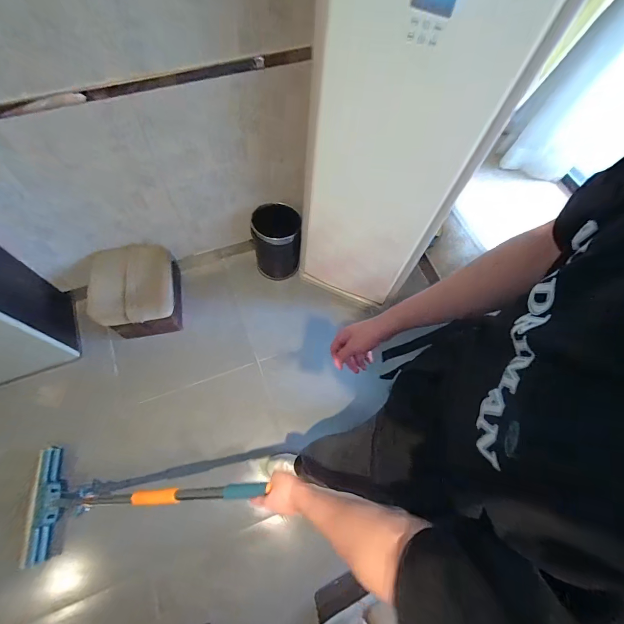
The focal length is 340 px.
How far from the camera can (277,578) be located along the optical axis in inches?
49.23

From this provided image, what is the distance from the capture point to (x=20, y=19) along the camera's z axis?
2.382 ft

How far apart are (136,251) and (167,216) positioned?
0.188m

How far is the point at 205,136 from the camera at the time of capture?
1116mm

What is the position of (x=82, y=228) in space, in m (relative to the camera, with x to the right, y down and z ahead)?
(-0.859, -0.312, 1.237)

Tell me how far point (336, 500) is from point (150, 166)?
3.823ft

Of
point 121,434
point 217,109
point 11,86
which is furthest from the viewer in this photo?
point 121,434

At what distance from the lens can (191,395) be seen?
1.480 m

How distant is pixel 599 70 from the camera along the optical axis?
3.522 feet

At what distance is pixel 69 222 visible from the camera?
119.1cm

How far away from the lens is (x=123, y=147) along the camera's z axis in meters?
1.041

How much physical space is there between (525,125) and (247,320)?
1367 mm

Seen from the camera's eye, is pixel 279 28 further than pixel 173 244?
No

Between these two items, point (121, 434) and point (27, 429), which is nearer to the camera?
point (121, 434)

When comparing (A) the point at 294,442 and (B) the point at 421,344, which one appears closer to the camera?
(B) the point at 421,344

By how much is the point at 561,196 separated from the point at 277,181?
3.919 ft

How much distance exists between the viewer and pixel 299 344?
1.607 metres

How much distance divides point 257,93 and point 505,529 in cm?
122.9

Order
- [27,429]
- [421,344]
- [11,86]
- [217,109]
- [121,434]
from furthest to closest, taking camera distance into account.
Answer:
1. [27,429]
2. [121,434]
3. [217,109]
4. [11,86]
5. [421,344]

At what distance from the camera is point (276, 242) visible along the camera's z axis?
1.417m

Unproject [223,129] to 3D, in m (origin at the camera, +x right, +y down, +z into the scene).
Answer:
(-0.300, -0.610, 1.130)

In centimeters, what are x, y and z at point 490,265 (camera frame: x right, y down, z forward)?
(24.7, -6.4, 47.8)

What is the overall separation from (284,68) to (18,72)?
68.8 centimetres
